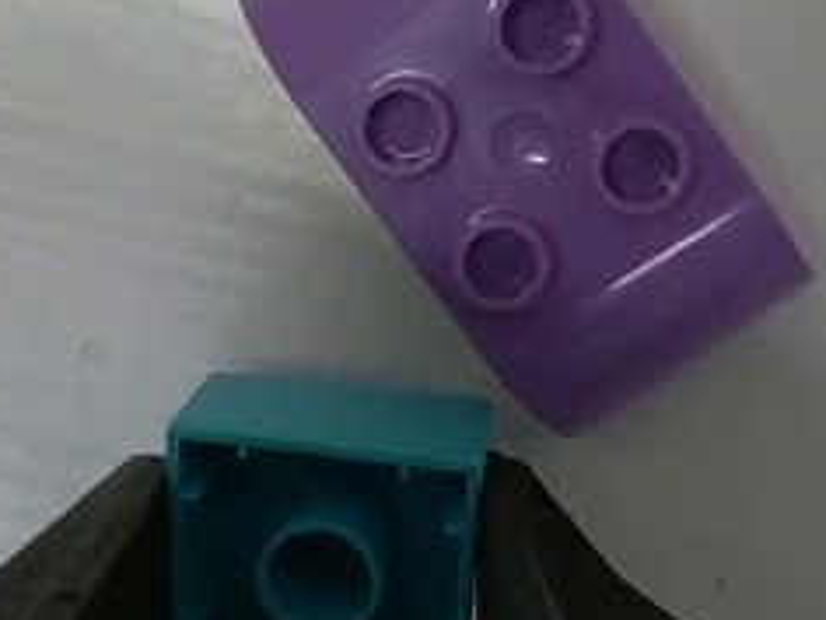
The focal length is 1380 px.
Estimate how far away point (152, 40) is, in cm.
15.2
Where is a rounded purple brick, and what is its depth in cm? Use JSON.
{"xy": [530, 162], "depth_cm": 13.1}
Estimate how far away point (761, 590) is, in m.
0.16
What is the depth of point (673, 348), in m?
0.14
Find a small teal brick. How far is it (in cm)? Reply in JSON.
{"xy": [327, 597], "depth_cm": 13.7}
